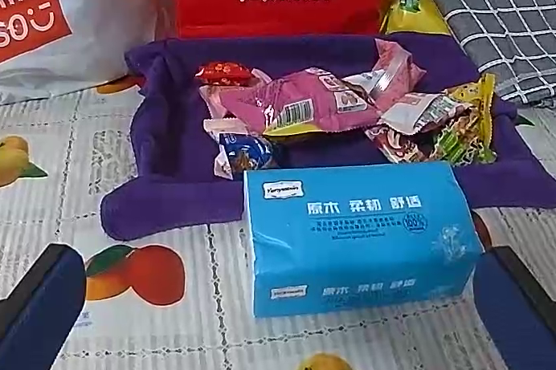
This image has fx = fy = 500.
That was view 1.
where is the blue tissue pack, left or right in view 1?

right

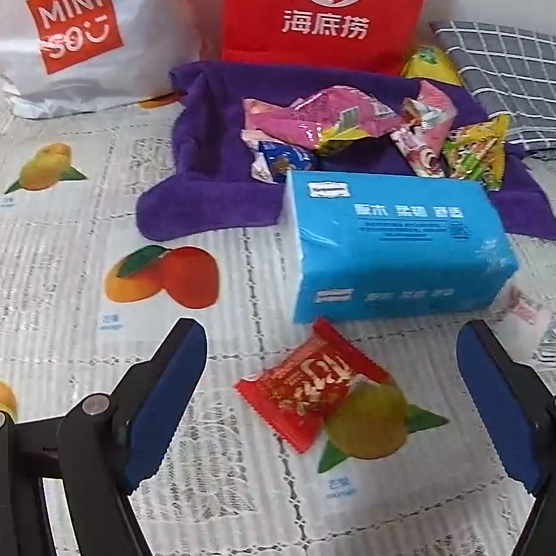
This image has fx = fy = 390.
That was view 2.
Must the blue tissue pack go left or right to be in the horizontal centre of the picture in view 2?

left

